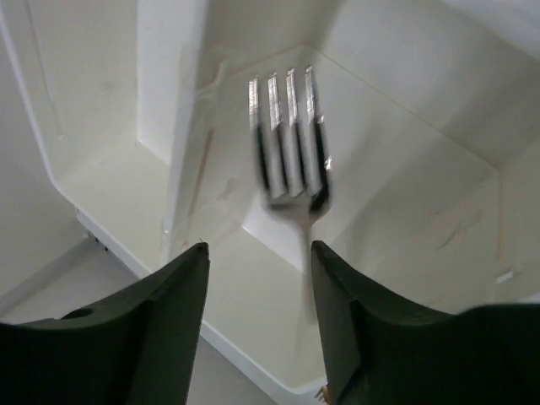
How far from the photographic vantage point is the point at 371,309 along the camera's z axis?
72 mm

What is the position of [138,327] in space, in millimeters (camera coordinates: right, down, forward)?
(-28, 26, 70)

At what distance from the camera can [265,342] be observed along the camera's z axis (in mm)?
271

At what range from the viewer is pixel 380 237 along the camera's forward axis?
238 millimetres

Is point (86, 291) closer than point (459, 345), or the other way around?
point (459, 345)

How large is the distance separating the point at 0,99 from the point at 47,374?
1.494 feet

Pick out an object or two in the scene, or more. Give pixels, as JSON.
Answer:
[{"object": "silver fork", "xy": [292, 202]}]

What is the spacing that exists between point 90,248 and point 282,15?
78.7cm

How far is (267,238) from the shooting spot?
1.024 ft

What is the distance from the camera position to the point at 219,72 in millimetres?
134

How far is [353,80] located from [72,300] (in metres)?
0.788

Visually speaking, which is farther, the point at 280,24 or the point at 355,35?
the point at 355,35

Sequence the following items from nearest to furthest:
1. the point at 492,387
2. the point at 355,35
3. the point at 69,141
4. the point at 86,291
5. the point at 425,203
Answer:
the point at 492,387
the point at 355,35
the point at 425,203
the point at 69,141
the point at 86,291

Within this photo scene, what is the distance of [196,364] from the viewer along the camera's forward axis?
2.356 ft

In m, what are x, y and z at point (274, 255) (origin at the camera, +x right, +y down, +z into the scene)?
(0.003, 0.047, 0.316)

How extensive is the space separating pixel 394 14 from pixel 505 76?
5.7 cm

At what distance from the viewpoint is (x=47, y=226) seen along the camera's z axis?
600 mm

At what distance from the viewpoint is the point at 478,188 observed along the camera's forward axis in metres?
0.180
